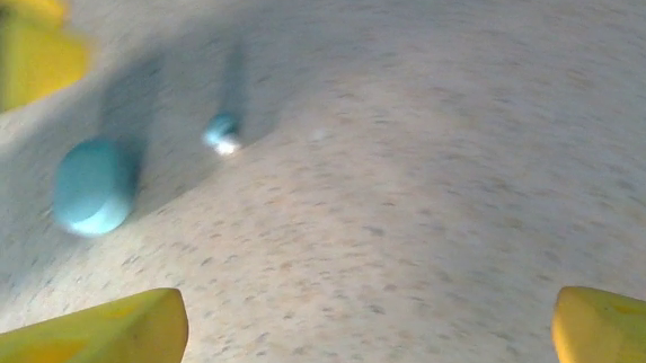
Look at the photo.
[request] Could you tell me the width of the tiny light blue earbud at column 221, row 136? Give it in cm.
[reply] 2.2
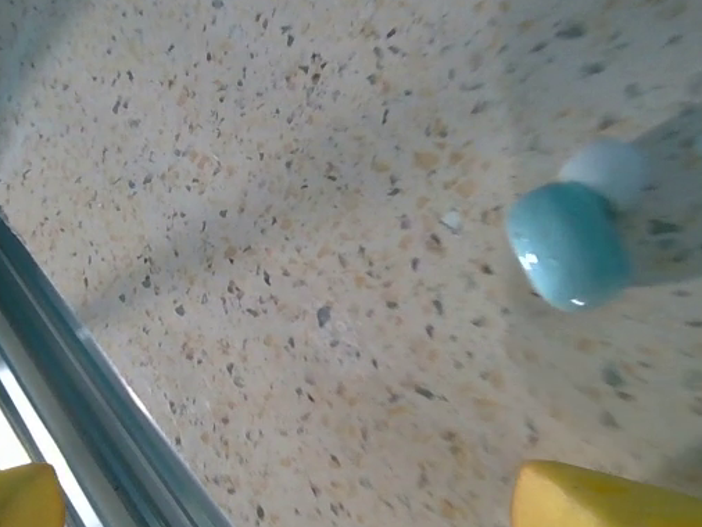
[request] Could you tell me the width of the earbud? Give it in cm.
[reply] 2.4
